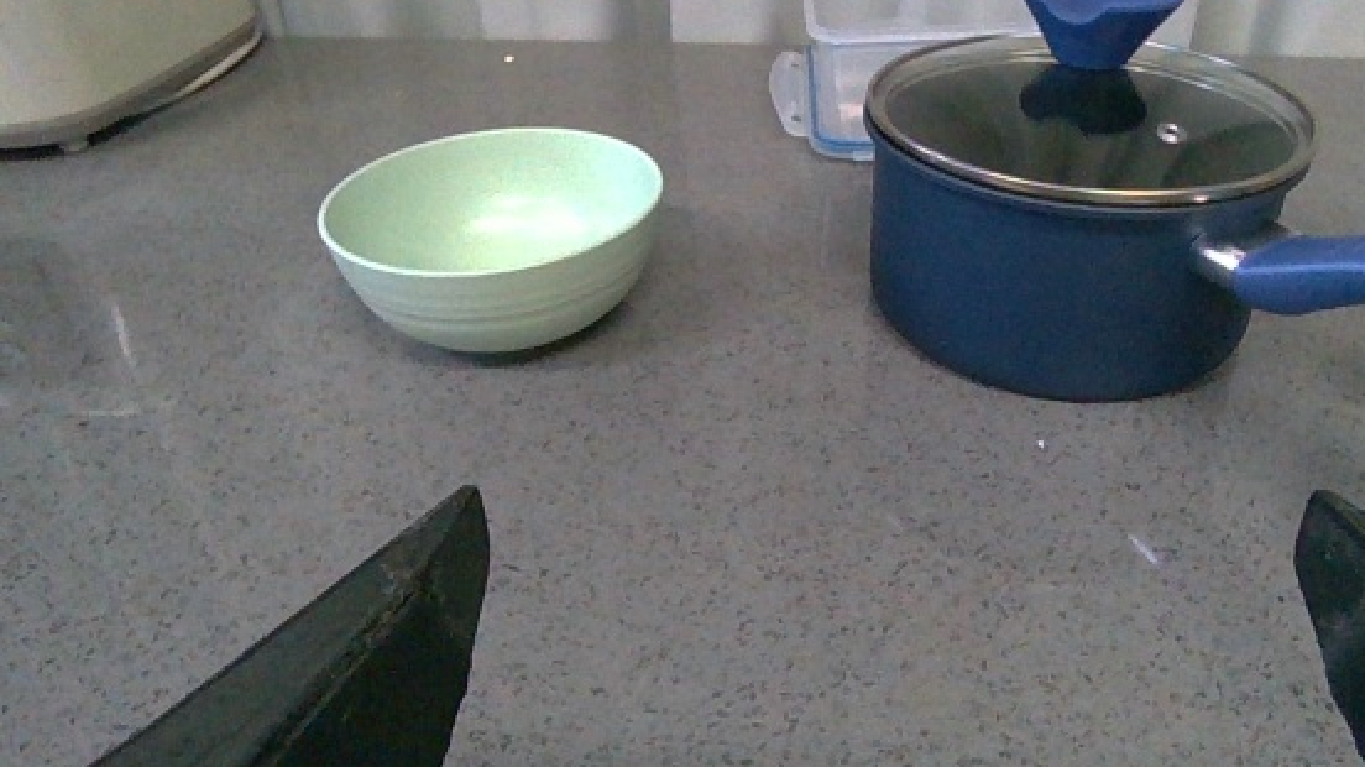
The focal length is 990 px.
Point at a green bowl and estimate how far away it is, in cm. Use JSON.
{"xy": [490, 238], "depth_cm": 44.6}
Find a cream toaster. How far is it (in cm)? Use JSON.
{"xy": [129, 8], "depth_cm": 59.0}
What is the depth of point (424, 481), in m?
0.33
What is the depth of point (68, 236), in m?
0.49
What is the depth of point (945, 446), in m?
0.34
